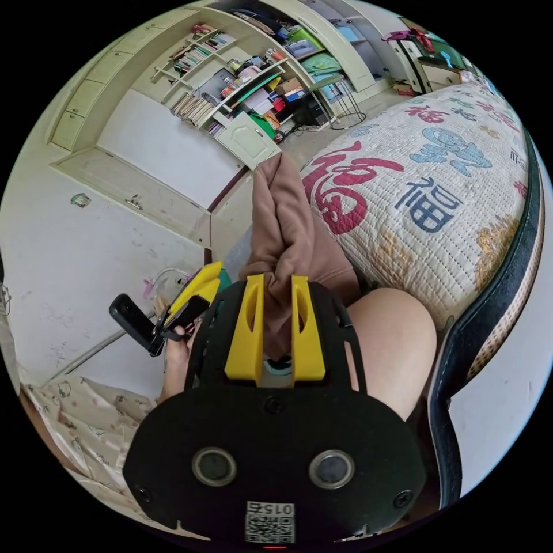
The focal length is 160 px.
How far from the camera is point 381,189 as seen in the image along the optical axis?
23.3 cm

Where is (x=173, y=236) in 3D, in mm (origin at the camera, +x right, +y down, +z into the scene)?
(-1358, -575, 1818)

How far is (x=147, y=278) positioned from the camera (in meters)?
1.20

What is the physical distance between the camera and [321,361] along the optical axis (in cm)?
6.3

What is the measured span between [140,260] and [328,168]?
5.553 ft

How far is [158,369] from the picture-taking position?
845 mm

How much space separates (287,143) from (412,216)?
8.925 feet

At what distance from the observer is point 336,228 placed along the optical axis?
1.096 feet

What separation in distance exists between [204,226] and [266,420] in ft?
9.86

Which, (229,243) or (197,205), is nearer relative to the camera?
(229,243)

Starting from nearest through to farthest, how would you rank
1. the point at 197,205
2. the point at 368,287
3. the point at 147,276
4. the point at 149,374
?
the point at 368,287
the point at 149,374
the point at 147,276
the point at 197,205

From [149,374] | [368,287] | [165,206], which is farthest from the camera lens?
[165,206]

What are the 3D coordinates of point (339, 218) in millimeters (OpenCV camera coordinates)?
(131, -131, 314)

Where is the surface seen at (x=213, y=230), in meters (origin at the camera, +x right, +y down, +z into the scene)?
(-1.097, -0.857, 2.590)

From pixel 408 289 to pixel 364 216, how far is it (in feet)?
0.49

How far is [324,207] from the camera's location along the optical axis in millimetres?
342

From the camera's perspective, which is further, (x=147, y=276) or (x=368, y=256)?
(x=147, y=276)

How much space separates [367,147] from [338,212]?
0.20 m

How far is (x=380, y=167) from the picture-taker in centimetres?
24.1

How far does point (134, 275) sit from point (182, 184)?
2.10 m

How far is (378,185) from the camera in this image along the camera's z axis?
0.779 ft

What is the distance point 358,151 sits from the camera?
28.6 cm

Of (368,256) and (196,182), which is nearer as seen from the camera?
(368,256)
